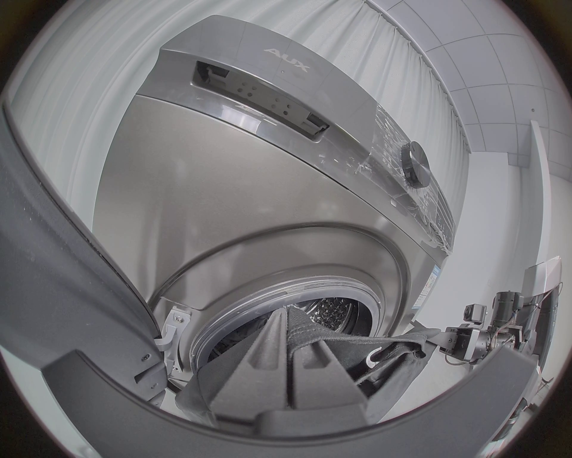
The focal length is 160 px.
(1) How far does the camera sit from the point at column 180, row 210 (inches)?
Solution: 4.1
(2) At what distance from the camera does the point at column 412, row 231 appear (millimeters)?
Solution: 185
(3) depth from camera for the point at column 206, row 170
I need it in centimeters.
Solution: 10.3
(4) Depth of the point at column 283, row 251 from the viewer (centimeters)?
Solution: 14.9
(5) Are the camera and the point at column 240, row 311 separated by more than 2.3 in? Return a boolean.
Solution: true
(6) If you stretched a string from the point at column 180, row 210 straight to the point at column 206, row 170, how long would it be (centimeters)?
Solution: 3.7
